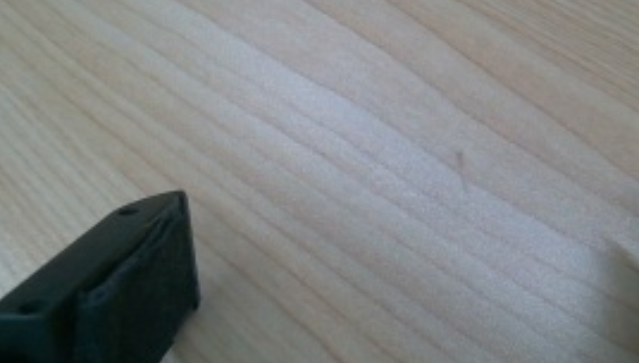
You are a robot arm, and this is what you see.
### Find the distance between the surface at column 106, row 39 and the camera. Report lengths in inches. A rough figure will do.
5

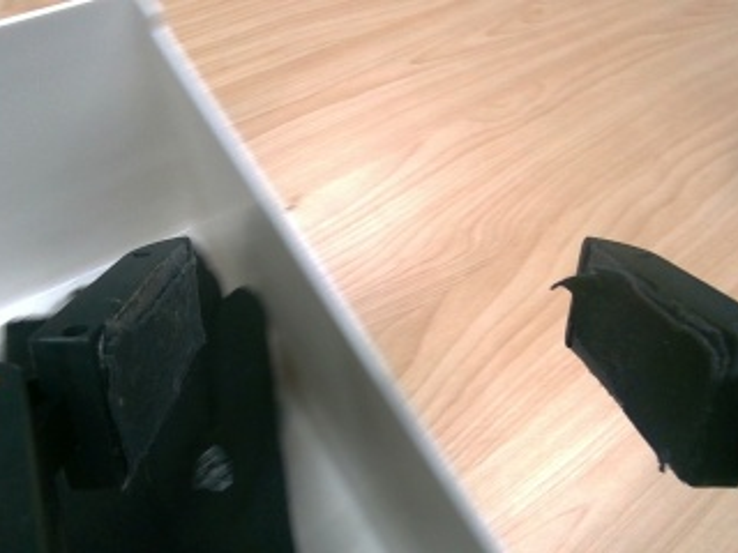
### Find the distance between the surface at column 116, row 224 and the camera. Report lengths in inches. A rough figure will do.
10

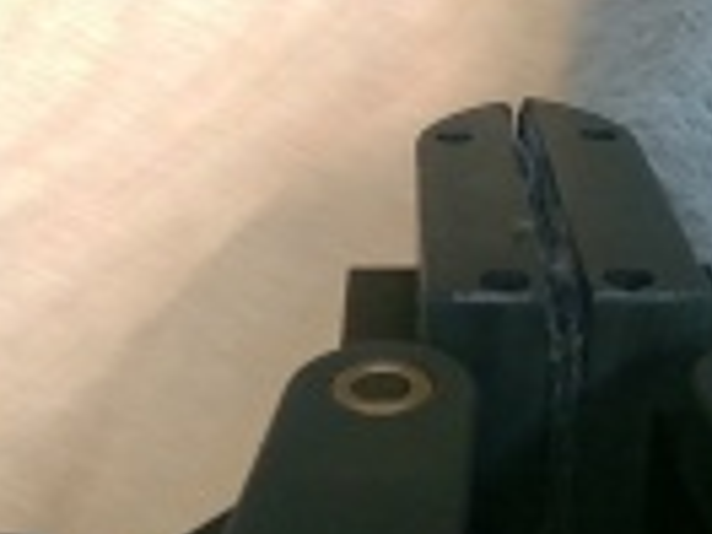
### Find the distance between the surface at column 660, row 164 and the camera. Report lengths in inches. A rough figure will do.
4

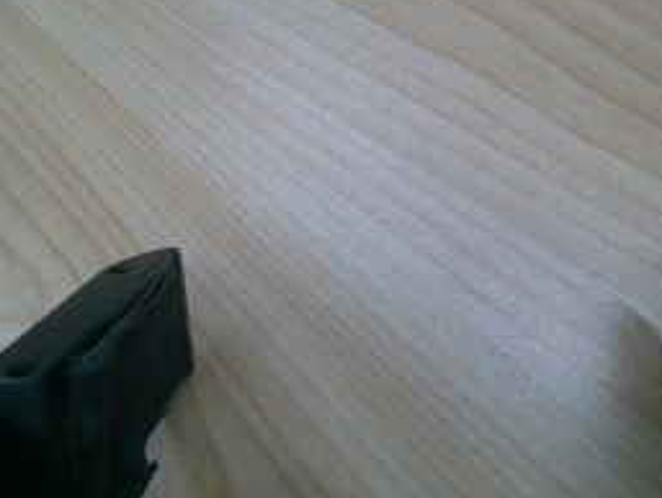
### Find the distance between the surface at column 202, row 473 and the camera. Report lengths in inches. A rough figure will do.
4

